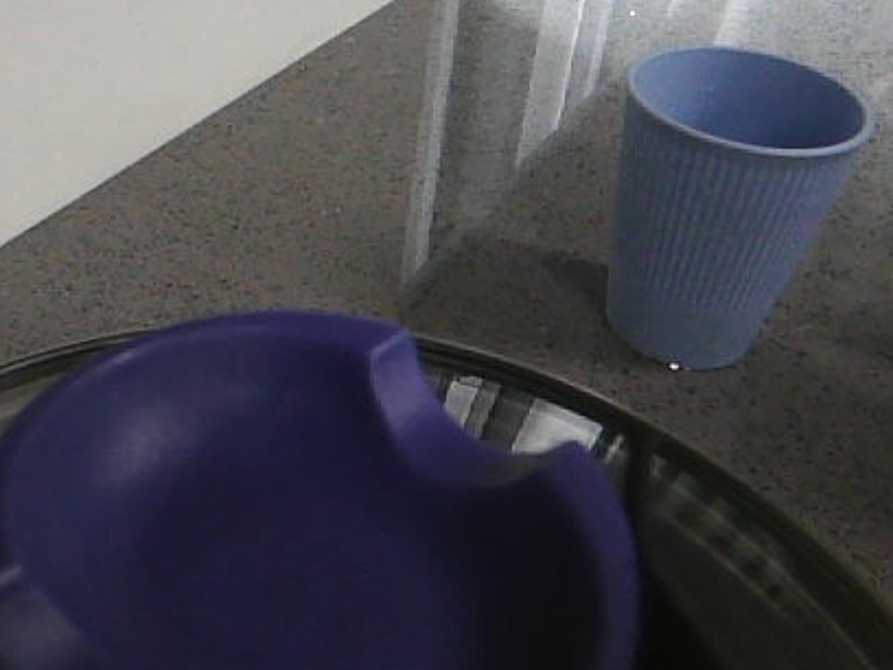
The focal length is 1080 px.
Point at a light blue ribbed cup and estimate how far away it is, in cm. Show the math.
Pixel: (738, 230)
Endpoints: (626, 337), (775, 57)
Size in the image = sqrt((775 - 626)^2 + (337 - 57)^2) = 317 px
Real size ≈ 11.9 cm
Distance from the camera = focal length * real size / size in the image = 1080 * 11.9 / 317 = 40.5 cm
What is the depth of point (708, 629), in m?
0.090
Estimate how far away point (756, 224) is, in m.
0.373
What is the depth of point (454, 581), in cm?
10.6
